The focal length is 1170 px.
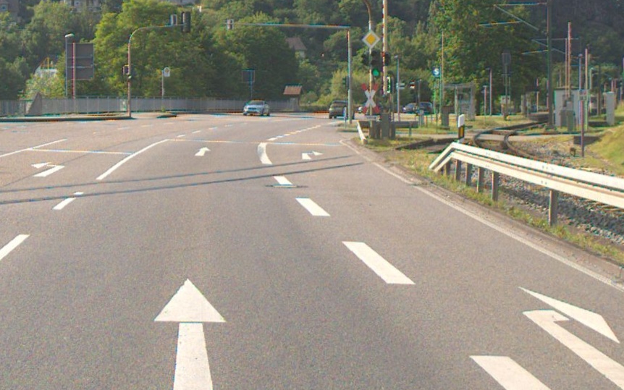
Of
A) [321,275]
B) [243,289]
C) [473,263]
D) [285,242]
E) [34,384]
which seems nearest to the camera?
[34,384]

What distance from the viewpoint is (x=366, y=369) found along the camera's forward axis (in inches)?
278

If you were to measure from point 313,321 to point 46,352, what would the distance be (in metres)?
2.11

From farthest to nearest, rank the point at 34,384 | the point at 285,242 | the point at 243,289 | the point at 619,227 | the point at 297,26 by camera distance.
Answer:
the point at 297,26 > the point at 619,227 > the point at 285,242 > the point at 243,289 > the point at 34,384

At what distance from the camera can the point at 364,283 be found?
10349mm

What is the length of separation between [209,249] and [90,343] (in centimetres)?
479

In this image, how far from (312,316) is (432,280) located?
244 centimetres

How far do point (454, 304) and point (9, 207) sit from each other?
870 cm

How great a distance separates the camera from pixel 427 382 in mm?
6851

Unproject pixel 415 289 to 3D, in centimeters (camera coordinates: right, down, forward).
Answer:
(87, 76, 1024)

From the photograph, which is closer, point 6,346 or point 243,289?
point 6,346

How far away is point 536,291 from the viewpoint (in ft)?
34.0

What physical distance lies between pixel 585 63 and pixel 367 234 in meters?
55.9

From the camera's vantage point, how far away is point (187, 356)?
285 inches

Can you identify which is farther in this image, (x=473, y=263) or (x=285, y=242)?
(x=285, y=242)

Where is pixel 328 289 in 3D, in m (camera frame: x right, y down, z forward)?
(0.13, 0.76, 10.16)

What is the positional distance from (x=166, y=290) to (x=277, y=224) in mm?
5356

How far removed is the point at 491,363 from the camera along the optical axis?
24.3 ft

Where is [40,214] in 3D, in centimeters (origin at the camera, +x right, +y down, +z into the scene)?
(-363, 26, 1548)

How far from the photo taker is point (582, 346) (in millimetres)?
8041

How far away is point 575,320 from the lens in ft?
29.7

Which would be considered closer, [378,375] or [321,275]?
[378,375]

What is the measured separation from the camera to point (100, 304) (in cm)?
900
